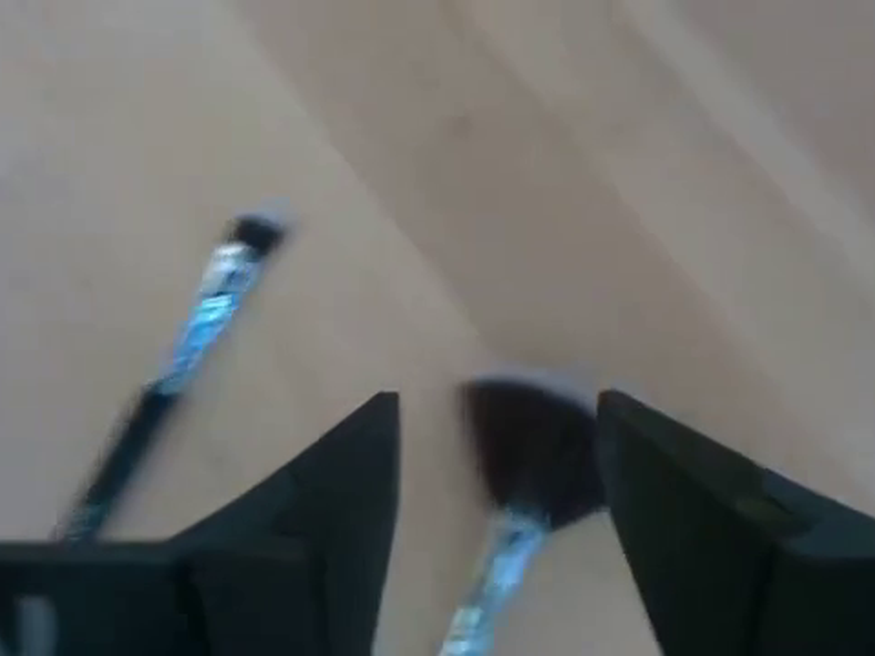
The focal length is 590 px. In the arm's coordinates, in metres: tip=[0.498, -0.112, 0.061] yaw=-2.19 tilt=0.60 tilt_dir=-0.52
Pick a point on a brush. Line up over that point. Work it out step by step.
Brush: pixel (531, 420)
Going straight down, the gripper lands at: (488, 442)
Error right in the picture ≈ 0.012 m
Error up in the picture ≈ 0.006 m
Picture right, in the arm's axes = (cos(yaw), sin(yaw)) = (cos(-2.19), sin(-2.19)) = (-0.580, -0.814)
Picture up, in the arm's axes = (-sin(yaw), cos(yaw)) = (0.814, -0.580)
Move = error right × picture right + error up × picture up = 0.012 × (-0.580, -0.814) + 0.006 × (0.814, -0.580) = (-0.002, -0.013) m
Target = tip + move = (0.498, -0.112) + (-0.002, -0.013) = (0.496, -0.125) m
Length of the move = √((-0.002)² + (-0.013)²) = 0.013 m
Lined up before the move (within 0.02 m)? 0.013 < 0.02, so yes
